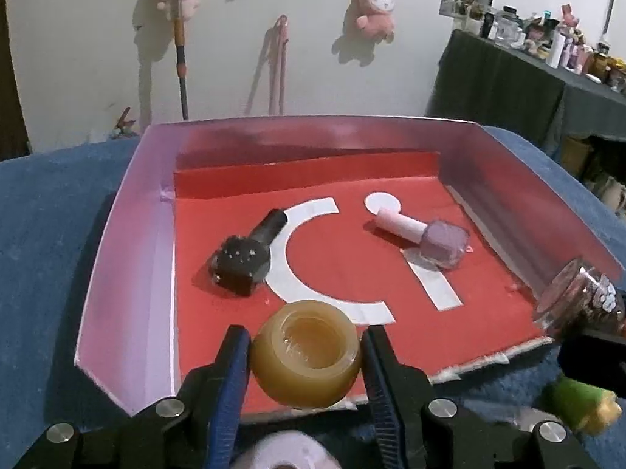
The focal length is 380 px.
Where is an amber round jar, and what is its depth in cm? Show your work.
Pixel: (307, 354)
Endpoints: (251, 354), (360, 354)
Apparent size = 360 - 251 = 109 px
Actual size ≈ 3.3 cm
Distance from the camera = focal length · actual size / apparent size = 380 · 3.3 / 109 = 11.5 cm
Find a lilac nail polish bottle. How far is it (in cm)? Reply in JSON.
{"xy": [428, 236], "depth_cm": 27.5}
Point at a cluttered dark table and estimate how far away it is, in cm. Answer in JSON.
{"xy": [550, 90], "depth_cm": 98.1}
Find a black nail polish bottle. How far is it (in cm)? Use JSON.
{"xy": [246, 254], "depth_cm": 24.5}
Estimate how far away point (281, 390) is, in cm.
10.3
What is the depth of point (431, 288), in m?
0.257
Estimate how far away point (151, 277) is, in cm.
24.3
